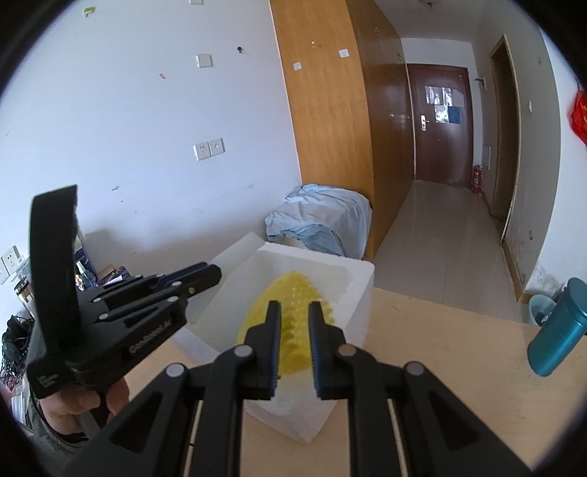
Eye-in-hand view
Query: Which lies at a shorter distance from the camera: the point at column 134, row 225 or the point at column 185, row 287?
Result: the point at column 185, row 287
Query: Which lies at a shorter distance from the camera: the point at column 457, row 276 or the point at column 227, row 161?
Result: the point at column 227, row 161
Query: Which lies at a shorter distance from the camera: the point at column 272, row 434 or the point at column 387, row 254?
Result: the point at column 272, row 434
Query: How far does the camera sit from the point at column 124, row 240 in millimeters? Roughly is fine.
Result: 762 mm
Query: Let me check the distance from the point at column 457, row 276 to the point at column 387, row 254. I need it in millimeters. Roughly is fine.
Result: 606 mm
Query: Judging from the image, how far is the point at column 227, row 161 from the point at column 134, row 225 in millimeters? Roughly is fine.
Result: 599 mm
